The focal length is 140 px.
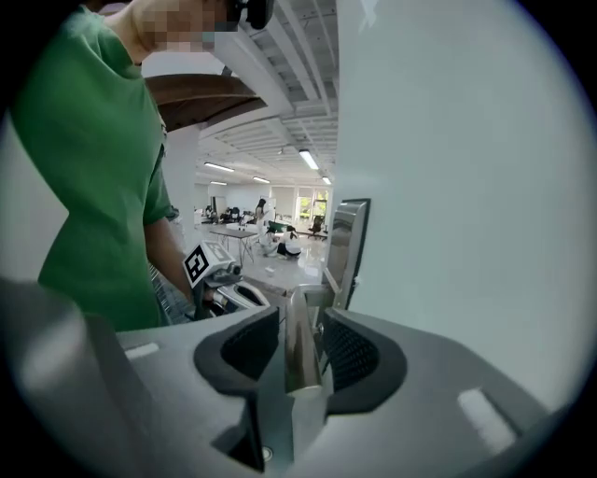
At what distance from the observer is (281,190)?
4351mm

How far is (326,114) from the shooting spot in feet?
4.227

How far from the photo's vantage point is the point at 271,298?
1683mm

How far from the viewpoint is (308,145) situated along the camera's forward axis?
250.7cm

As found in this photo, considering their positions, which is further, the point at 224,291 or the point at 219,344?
the point at 224,291

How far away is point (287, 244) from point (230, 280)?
3.377m

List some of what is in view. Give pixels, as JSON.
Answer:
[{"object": "lever handle", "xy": [301, 345]}]

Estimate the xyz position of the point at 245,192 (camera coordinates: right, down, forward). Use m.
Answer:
(-1.752, -1.487, 4.401)

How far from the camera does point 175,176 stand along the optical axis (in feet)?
5.061

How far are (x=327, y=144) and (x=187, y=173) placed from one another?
239.0 cm

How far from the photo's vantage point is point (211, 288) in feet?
0.682

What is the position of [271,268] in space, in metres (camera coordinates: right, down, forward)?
(-0.558, 0.661, 2.895)

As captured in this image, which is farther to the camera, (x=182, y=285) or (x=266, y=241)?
(x=266, y=241)

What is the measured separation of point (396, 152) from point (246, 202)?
4.792 m

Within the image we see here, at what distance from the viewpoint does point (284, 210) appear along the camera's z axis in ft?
14.667

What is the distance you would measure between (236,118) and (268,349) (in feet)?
7.307

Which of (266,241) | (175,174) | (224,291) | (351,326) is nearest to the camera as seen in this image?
(351,326)

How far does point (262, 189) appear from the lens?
14.521ft
